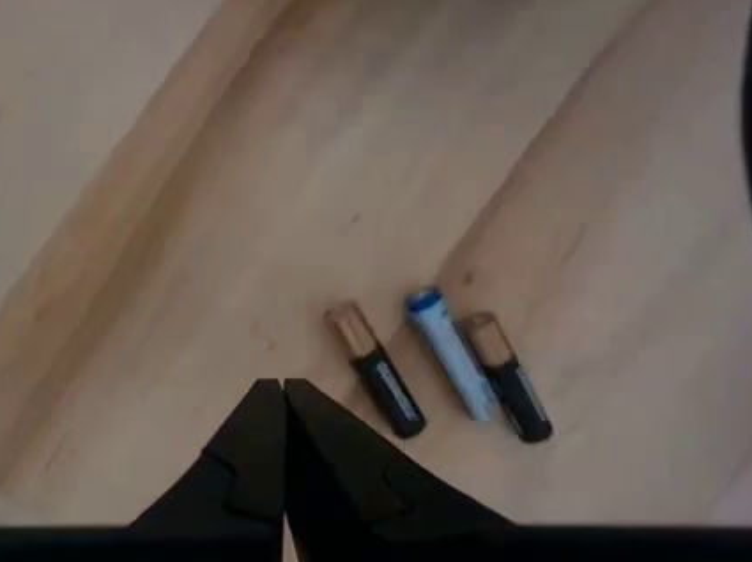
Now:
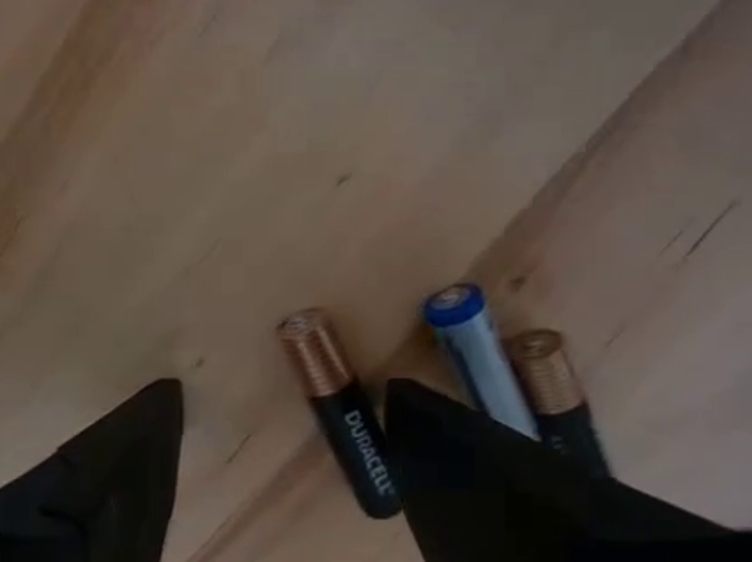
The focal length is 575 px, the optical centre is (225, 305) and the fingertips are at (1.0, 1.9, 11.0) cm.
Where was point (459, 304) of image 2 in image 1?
[425, 299]
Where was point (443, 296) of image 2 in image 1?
[415, 294]
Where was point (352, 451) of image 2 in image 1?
[384, 390]
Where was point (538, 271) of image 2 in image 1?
[474, 275]
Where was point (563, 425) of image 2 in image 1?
[502, 371]
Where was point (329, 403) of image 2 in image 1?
[364, 364]
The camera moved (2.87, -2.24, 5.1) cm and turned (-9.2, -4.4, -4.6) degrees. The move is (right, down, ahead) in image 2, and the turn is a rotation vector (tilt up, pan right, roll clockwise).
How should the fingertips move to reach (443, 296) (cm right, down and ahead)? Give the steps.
In image 1: (415, 294)
Lens distortion: small
With the camera's turn undone = (415, 294) rotated by (9.2, 4.4, 4.6) degrees = (473, 217)
Disparity in y = 217 - 296 = -79 px
Pixels from centre = 217 - 305 = -88 px
Depth = (focal length × move down - pixels from centre × move ahead) / disparity = (575 × (-2.24) - (-88) × 5.1) / (-79) = (-1288 - (-448.8)) / (-79) = -839.2 / (-79) = 10.6 cm
Right of the camera = (x - centre x) × depth / focal length = (443 - 225) × 10.6 / 575 = 4.0 cm
Down from the camera = (y - centre y) × depth / focal length = (296 - 305) × 10.6 / 575 = -0.2 cm
From the fingertips = (right, down, depth) - fingertips = (4.0, -0.2, 10.6) - (1.0, 1.9, 11.0) = (3.0, -2.1, -0.4) cm
Would the fingertips close on that exact spot? no
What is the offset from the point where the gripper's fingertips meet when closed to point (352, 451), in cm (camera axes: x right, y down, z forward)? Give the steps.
In image 1: (384, 390)
Lens distortion: small
With the camera's turn undone = (384, 390) rotated by (9.2, 4.4, 4.6) degrees = (427, 312)
Disparity in y = 312 - 451 = -139 px
Pixels from centre = 312 - 305 = 7 px
Depth = (focal length × move down - pixels from centre × move ahead) / disparity = (575 × (-2.24) - 7 × 5.1) / (-139) = (-1288 - 35.7) / (-139) = -1323.7 / (-139) = 9.5 cm
Right of the camera = (x - centre x) × depth / focal length = (352 - 225) × 9.5 / 575 = 2.1 cm
Down from the camera = (y - centre y) × depth / focal length = (451 - 305) × 9.5 / 575 = 2.4 cm
From the fingertips = (right, down, depth) - fingertips = (2.1, 2.4, 9.5) - (1.0, 1.9, 11.0) = (1.1, 0.5, -1.5) cm
Would the fingertips close on that exact spot? yes
